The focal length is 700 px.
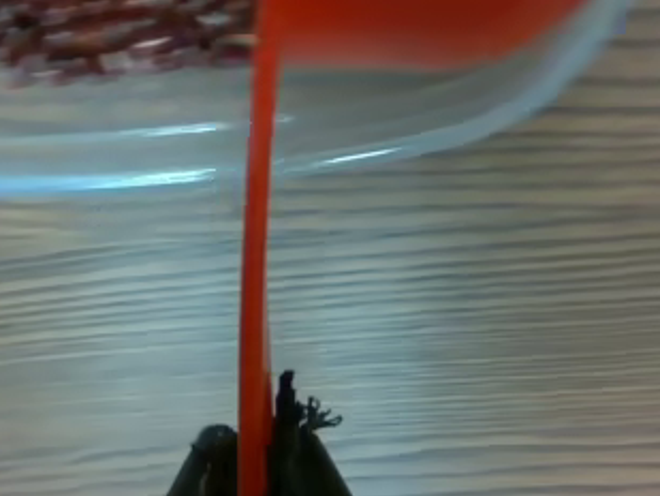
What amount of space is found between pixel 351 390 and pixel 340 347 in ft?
0.065

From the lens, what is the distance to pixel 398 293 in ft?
0.768

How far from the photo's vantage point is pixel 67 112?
20.2cm

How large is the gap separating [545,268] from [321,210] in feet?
0.245

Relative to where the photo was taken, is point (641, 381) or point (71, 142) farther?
point (641, 381)

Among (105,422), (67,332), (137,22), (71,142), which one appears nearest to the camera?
(137,22)

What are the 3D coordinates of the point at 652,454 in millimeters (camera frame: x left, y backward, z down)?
(-118, -268, 76)

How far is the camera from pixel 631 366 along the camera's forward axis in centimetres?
24.8

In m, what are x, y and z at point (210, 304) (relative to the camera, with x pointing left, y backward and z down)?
(0.041, -0.237, 0.019)

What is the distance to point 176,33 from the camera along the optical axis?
0.514ft

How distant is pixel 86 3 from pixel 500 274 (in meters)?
0.150

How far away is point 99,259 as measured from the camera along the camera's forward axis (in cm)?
22.8

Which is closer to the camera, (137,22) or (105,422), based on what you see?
(137,22)

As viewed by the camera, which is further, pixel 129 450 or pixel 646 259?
pixel 129 450

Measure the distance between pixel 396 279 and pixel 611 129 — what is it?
0.079 metres

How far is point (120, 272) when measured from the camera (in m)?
0.230

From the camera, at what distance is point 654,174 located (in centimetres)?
21.1

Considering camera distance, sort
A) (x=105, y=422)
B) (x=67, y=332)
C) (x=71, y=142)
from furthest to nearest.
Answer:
(x=105, y=422) → (x=67, y=332) → (x=71, y=142)

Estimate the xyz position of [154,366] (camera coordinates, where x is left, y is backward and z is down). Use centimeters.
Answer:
(6.4, -25.1, 4.3)

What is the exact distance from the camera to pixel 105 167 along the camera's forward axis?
0.691ft

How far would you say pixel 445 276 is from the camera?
0.230 meters

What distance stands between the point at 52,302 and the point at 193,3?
5.13 inches
